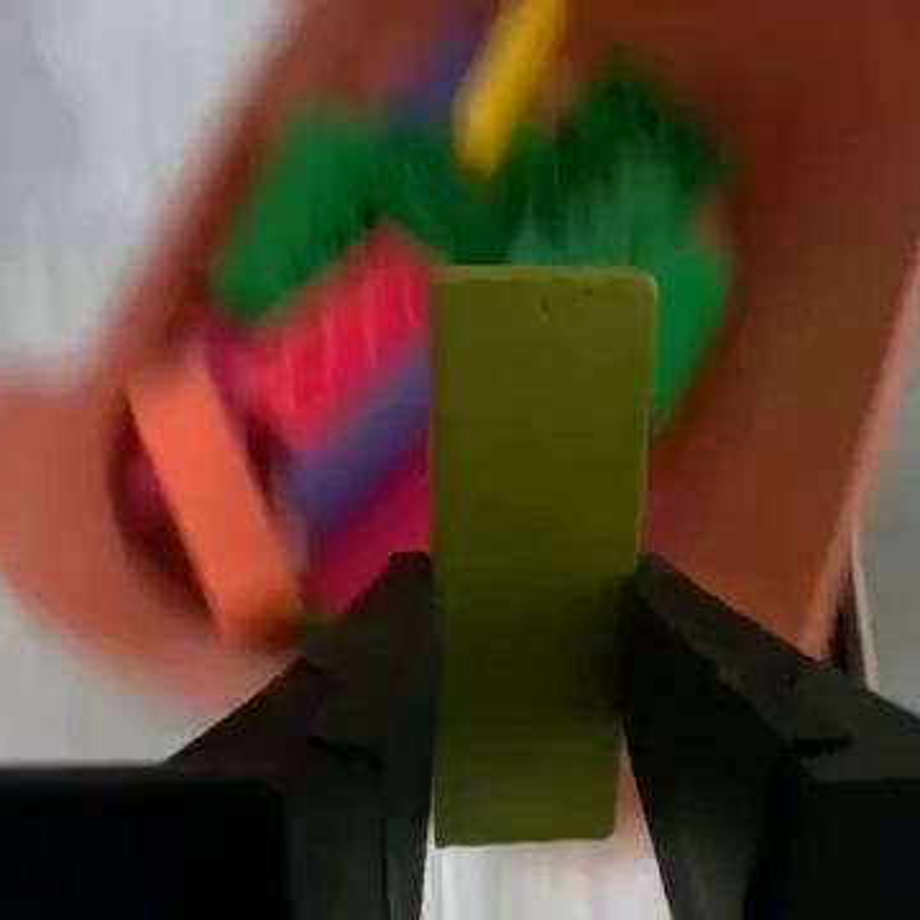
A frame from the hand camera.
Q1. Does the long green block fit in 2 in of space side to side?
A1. yes

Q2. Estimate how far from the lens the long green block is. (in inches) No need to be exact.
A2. ~4 in

